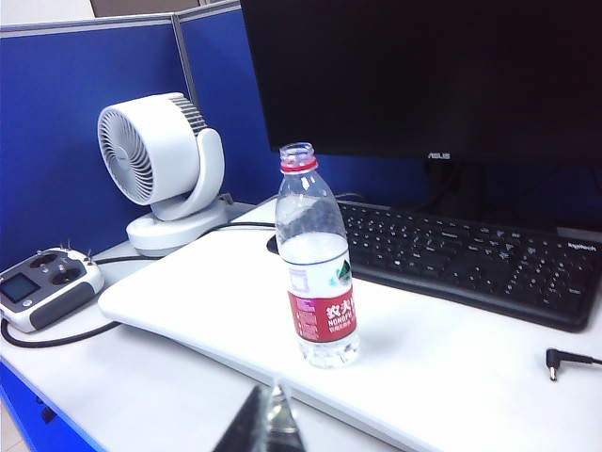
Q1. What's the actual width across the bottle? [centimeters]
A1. Roughly 5.8 centimetres

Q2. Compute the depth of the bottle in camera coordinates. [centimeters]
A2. Roughly 35.8 centimetres

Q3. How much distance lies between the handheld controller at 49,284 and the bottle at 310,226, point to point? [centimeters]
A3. Roughly 55.7 centimetres

